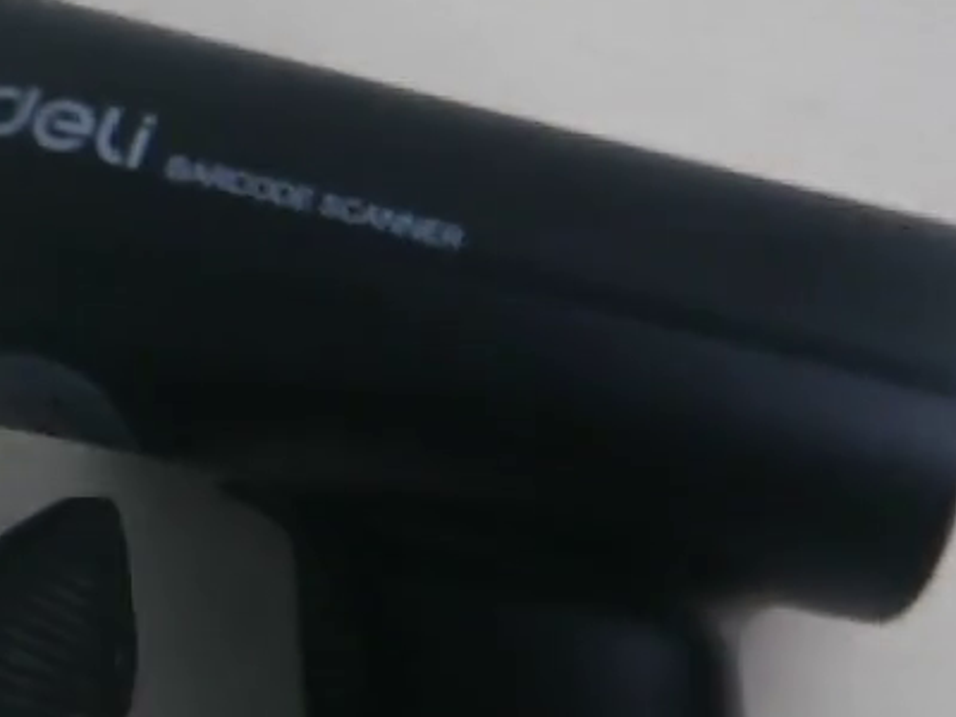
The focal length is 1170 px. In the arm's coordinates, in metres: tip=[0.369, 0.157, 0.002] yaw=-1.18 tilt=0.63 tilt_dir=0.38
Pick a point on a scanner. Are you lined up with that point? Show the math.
Scanner: at (409, 309)
Where the gripper would land if lowered vertically: (565, 571)
Offset right in the image ≈ -0.014 m
Offset up in the image ≈ 0.020 m
Image right, in the arm's axes = (cos(yaw), sin(yaw)) = (cos(-1.18), sin(-1.18)) = (0.381, -0.925)
Image up, in the arm's axes = (-sin(yaw), cos(yaw)) = (0.925, 0.381)
Move = offset right × image right + offset up × image up = -0.014 × (0.381, -0.925) + 0.020 × (0.925, 0.381) = (0.013, 0.021) m
New position = tip + move = (0.369, 0.157) + (0.013, 0.021) = (0.382, 0.178) m
Distance to move = √(0.013² + 0.021²) = 0.025 m
Lined up (within 0.02 m)? 0.025 ≥ 0.02, so no
